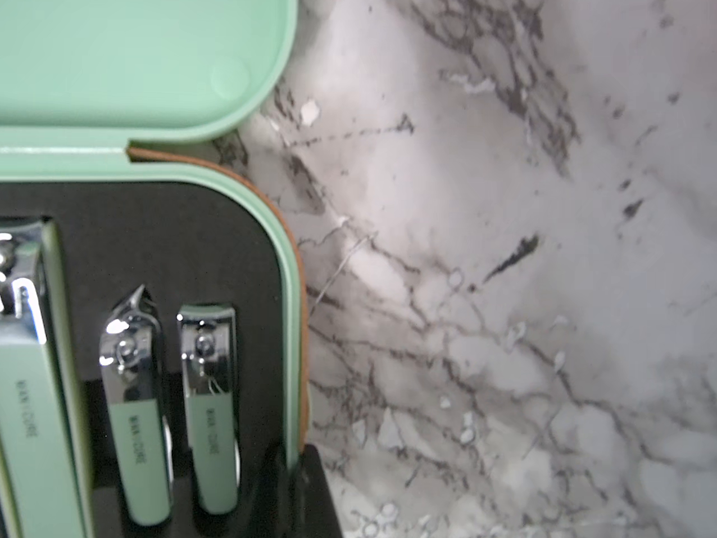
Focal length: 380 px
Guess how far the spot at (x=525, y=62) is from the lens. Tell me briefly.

The depth is 11.0 centimetres.

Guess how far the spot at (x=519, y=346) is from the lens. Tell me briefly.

The depth is 12.6 centimetres.

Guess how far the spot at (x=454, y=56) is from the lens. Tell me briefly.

The depth is 10.3 centimetres.

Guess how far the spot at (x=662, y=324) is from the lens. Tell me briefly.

The depth is 14.4 centimetres.

